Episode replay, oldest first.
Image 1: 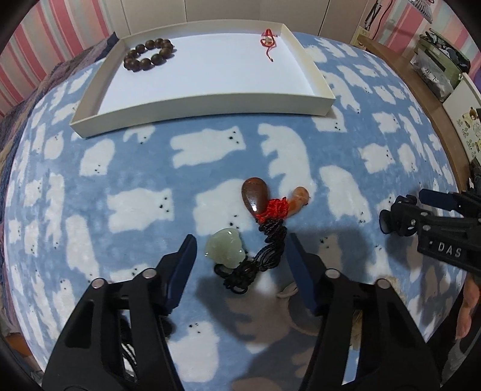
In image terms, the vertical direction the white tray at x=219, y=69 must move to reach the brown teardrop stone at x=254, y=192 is down.
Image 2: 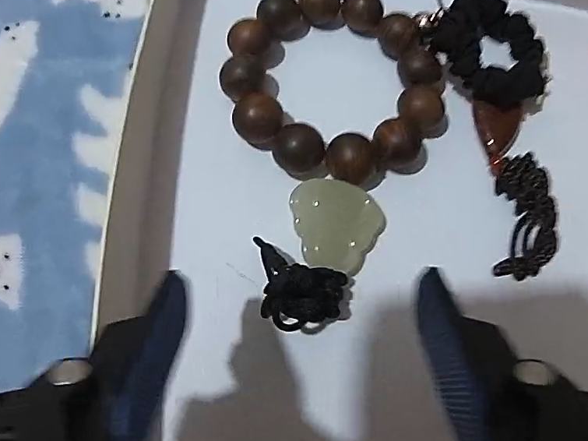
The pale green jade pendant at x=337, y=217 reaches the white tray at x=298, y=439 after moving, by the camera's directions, 1.4 cm left, 7.6 cm down and 2.1 cm back.
